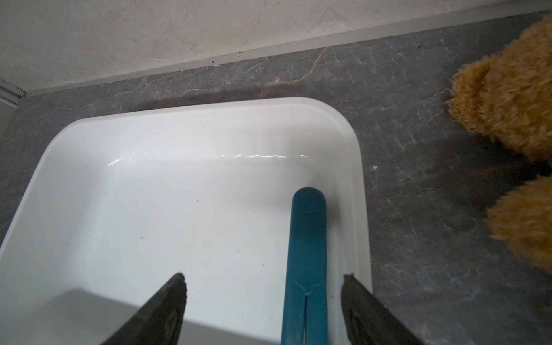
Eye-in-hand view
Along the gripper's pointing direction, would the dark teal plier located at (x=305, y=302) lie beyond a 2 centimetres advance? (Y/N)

Y

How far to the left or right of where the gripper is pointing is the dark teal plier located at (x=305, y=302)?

From here, 3.1 centimetres to the right.

